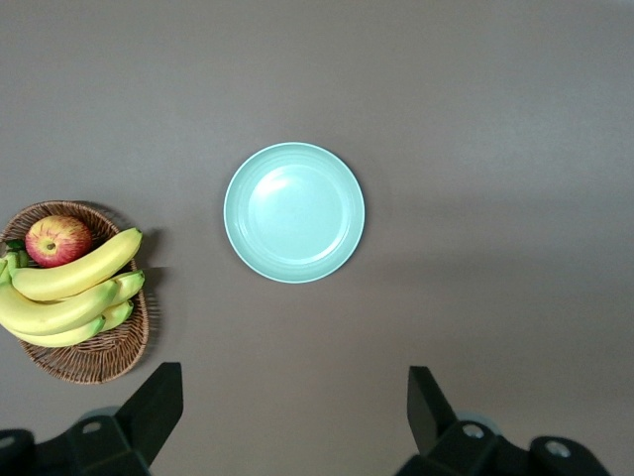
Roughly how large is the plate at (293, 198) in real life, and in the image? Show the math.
Actual size: about 20.0 cm
Opposite edges: (294, 142), (294, 283)
Size in the image = 283 - 142 = 141 px
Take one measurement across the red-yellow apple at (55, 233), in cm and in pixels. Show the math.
Actual size: about 6.5 cm
Opposite edges: (50, 216), (66, 263)
Size in the image = sqrt((66 - 50)^2 + (263 - 216)^2) = 50 px
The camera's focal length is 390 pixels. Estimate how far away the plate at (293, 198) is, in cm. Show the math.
Depth = focal length * actual size / size in the image = 390 * 20.0 / 141 = 55.3 cm
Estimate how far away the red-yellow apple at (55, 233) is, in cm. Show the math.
Depth = focal length * actual size / size in the image = 390 * 6.5 / 50 = 50.7 cm
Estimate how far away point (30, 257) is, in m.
0.542
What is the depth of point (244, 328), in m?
0.597
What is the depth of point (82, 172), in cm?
56.0
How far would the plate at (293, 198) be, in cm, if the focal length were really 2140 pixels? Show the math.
Depth = focal length * actual size / size in the image = 2140 * 20.0 / 141 = 303.5 cm
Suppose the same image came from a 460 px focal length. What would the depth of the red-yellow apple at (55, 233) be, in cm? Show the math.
Depth = focal length * actual size / size in the image = 460 * 6.5 / 50 = 59.8 cm
